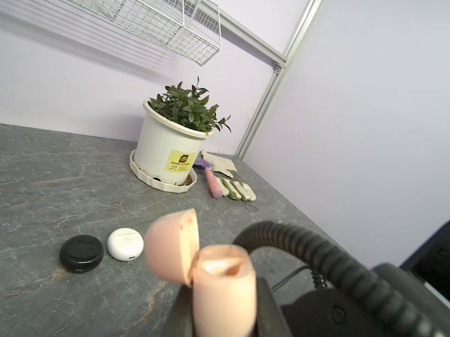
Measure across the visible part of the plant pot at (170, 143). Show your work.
Real size ≈ 13.2 cm
Opposite edges: (149, 176), (176, 122)
Size in pixels = √((176 - 149)² + (176 - 122)²) = 60 px
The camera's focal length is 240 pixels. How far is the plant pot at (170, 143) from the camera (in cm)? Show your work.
Distance from the camera = focal length × real size / size in pixels = 240 × 13.2 / 60 = 52.8 cm
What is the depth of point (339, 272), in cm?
6.7
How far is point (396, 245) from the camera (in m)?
0.662
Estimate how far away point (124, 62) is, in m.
0.621
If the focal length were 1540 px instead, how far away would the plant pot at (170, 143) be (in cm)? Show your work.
Distance from the camera = focal length × real size / size in pixels = 1540 × 13.2 / 60 = 338.8 cm
